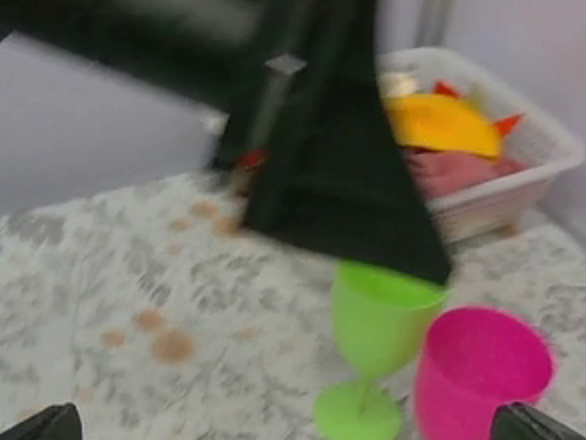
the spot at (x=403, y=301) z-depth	58.1 cm
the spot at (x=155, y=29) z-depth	27.7 cm
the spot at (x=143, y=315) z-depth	71.6 cm
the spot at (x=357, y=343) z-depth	54.7 cm
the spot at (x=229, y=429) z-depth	62.4 cm
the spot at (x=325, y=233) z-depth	28.0 cm
